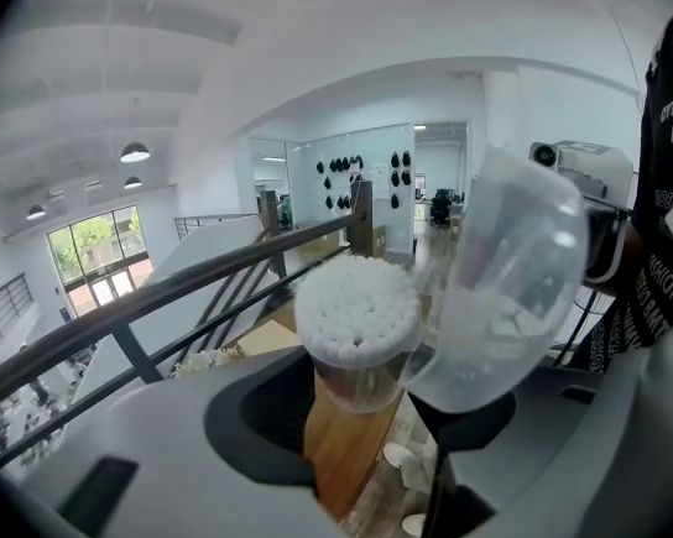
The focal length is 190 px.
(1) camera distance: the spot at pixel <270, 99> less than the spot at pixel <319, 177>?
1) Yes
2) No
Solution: 1
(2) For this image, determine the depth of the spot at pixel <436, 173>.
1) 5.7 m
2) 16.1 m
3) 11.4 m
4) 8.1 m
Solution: 1
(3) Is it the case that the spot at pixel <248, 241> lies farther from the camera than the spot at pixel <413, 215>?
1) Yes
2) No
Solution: 2
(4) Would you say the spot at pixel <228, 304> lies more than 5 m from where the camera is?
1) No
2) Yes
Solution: 1
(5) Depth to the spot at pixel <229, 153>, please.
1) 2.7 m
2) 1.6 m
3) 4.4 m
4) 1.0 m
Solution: 1
